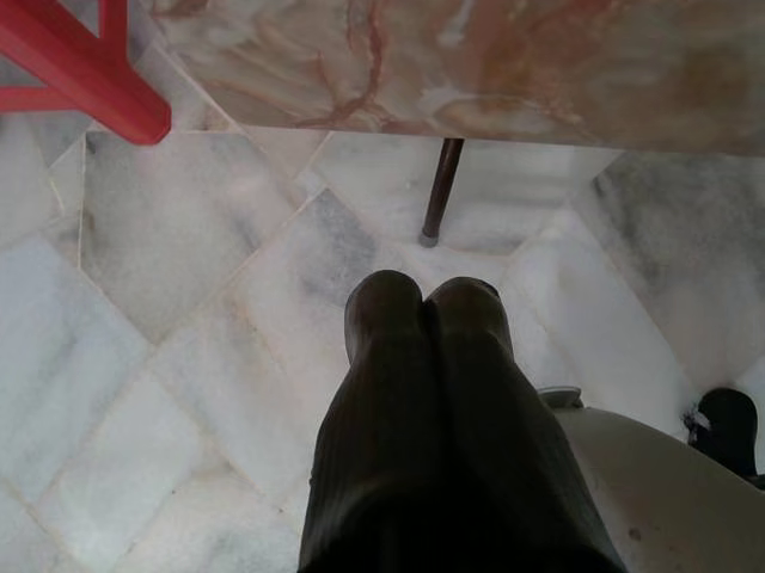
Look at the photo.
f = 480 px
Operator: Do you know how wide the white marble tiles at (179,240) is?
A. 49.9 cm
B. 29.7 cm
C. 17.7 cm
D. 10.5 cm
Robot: B
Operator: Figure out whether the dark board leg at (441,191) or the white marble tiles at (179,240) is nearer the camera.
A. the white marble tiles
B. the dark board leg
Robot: B
